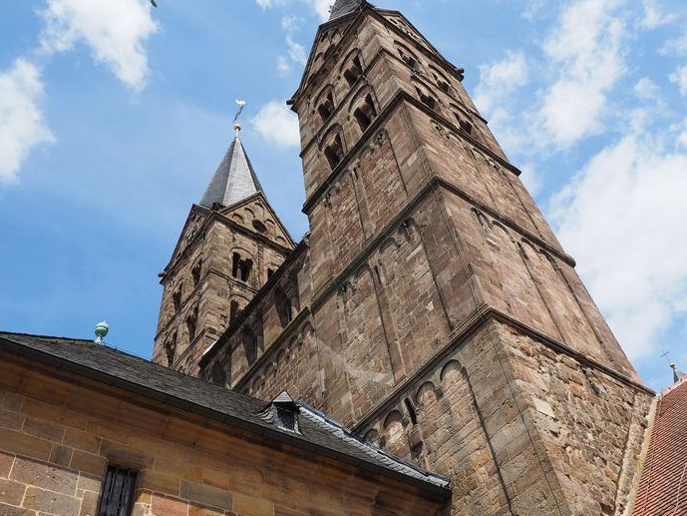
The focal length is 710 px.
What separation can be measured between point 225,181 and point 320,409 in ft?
87.0

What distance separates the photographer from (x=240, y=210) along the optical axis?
34910 millimetres

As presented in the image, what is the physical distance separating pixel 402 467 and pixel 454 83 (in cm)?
1553

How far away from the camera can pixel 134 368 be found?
10.9 meters

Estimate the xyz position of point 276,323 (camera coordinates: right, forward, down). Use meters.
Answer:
(-1.83, 19.42, 1.80)

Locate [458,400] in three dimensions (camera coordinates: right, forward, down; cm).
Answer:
(165, 1033, 206)

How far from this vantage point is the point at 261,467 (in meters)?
8.82

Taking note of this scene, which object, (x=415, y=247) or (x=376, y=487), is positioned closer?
(x=376, y=487)

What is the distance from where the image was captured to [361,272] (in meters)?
14.6

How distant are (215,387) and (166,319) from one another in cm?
2101

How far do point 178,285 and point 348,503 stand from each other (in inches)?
998

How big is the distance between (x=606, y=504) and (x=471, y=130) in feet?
41.2

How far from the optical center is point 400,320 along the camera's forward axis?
12568 millimetres

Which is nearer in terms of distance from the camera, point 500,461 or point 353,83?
point 500,461

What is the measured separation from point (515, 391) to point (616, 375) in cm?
364

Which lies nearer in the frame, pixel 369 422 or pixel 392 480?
pixel 392 480

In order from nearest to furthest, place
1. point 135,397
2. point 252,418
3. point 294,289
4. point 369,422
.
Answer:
point 135,397 → point 252,418 → point 369,422 → point 294,289

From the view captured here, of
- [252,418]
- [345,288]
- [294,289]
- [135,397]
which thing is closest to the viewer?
[135,397]

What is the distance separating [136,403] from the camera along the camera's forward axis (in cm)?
820

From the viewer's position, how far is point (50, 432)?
298 inches

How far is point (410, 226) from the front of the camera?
13.8m

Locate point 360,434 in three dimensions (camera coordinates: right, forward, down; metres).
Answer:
(0.28, 12.02, 2.97)

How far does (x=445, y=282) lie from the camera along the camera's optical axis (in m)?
11.9
